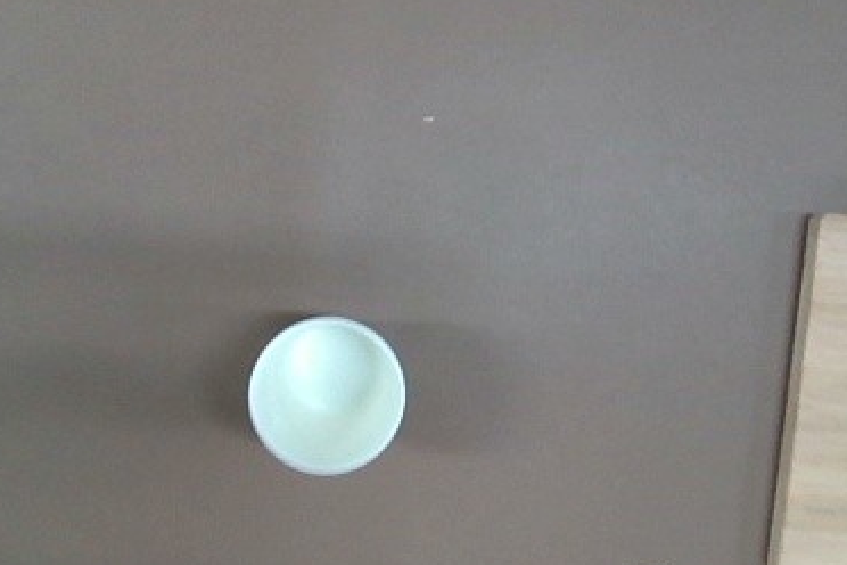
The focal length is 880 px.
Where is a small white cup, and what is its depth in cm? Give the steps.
Position in the image: (326, 381)
Edges: (326, 317), (326, 475)
Size in pixels = 475 - 317 = 158 px
True size ≈ 7.6 cm
Depth = focal length * true size / size in pixels = 880 * 7.6 / 158 = 42.3 cm
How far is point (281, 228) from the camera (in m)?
0.51
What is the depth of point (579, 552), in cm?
51.8
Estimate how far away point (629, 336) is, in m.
0.51
